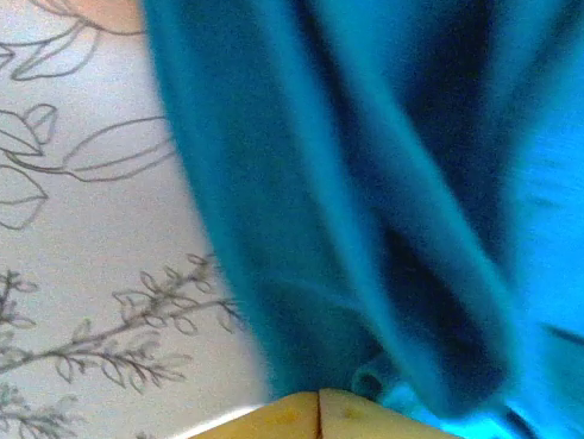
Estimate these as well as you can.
What's the 3D distance the spot at column 490, row 220 to the spot at column 35, row 225?
about 80 millimeters

distance from camera to the spot at column 490, row 220?
about 88 millimeters

What's the camera depth reading for the spot at column 35, row 225?
about 75 millimeters

Is the gap between the camera and the spot at column 159, row 432 smaller than 40 millimeters? Yes or no?
no

